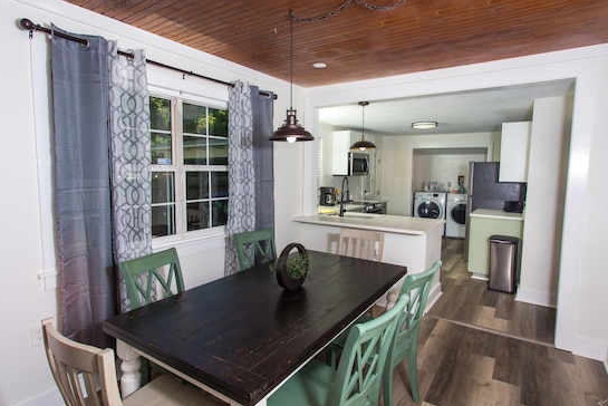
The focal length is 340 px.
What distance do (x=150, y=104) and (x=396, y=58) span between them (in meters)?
2.00

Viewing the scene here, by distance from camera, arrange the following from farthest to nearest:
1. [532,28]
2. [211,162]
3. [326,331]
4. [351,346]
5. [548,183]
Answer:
1. [548,183]
2. [211,162]
3. [532,28]
4. [326,331]
5. [351,346]

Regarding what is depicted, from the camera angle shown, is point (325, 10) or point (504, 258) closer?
point (325, 10)

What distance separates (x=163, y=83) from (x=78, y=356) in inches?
79.9

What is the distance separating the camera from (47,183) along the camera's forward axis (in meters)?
1.95

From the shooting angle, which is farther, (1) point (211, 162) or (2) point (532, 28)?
(1) point (211, 162)

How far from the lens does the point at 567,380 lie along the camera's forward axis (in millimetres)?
2374

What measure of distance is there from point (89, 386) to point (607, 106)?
3.48 meters

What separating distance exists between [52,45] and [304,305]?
6.45 ft

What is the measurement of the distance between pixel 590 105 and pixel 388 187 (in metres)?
5.37

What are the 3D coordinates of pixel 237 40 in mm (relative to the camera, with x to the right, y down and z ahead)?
(-494, -1199, 2518)

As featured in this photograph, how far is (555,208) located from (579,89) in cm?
151

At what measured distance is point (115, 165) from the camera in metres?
2.12

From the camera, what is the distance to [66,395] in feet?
3.85

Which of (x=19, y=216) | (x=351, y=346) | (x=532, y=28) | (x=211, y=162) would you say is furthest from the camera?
(x=211, y=162)

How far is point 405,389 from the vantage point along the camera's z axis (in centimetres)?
226

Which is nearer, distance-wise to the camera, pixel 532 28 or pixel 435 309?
pixel 532 28

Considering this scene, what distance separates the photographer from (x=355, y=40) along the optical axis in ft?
8.11

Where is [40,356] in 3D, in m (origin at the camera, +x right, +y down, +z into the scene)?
(-1.54, 0.89, 2.00)

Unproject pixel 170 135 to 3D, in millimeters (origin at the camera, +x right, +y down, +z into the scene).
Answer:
(-1053, -531, 2687)

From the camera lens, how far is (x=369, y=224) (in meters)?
3.59

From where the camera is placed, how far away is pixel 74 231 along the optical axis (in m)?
1.97

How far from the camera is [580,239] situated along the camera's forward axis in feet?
8.71
